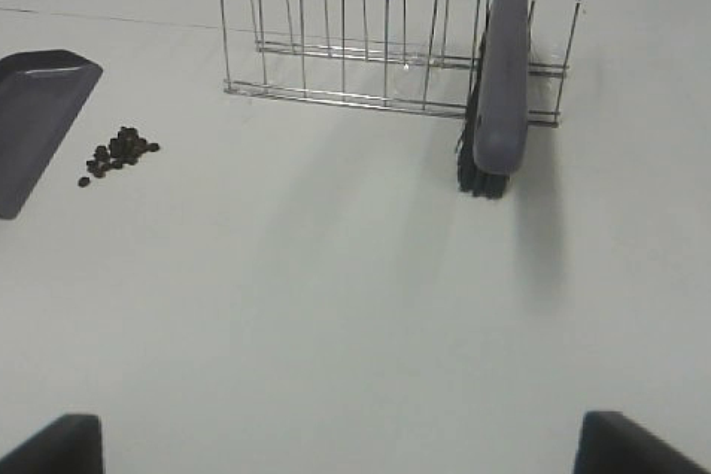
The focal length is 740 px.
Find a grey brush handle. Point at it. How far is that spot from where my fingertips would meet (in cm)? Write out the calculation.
Where the fingertips would meet: at (338, 464), depth ≈ 12.0 cm
Grey brush handle: at (501, 117), depth ≈ 41.0 cm
Ahead = object depth − fingertip depth = 41.0 − 12.0 = 29.0 cm
Right of the fingertips ≈ 9.0 cm
Down from the fingertips ≈ -11.6 cm
Distance = √(ahead² + right² + down²) = √(29.0² + 9.0² + (-11.6)²) = 32.5 cm
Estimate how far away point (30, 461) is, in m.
0.098
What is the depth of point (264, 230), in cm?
54.1
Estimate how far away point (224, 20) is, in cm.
70.9
